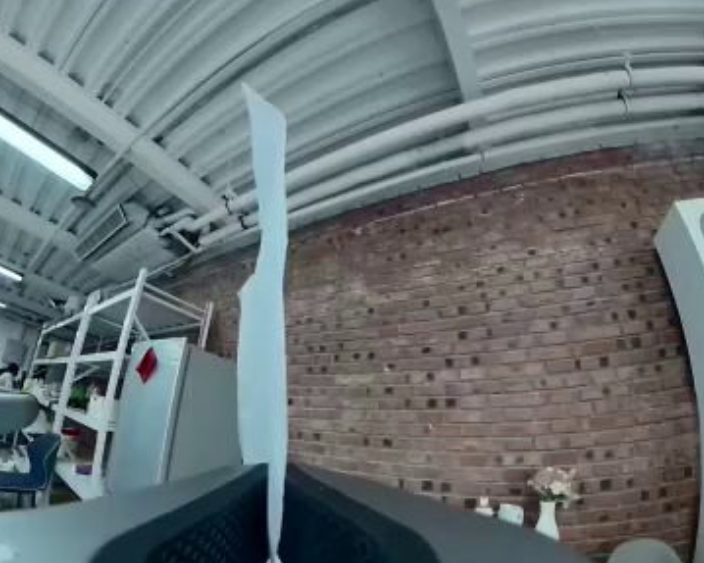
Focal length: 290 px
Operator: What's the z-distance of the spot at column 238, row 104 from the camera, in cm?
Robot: 160.7cm
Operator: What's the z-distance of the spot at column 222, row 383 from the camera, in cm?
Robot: 134.9cm
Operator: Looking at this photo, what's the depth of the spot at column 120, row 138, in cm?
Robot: 145.6cm
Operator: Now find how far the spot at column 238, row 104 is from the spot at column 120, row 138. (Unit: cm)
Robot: 79.9cm
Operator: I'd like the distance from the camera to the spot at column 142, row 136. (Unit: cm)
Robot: 153.8cm
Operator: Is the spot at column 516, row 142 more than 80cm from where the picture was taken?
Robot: yes
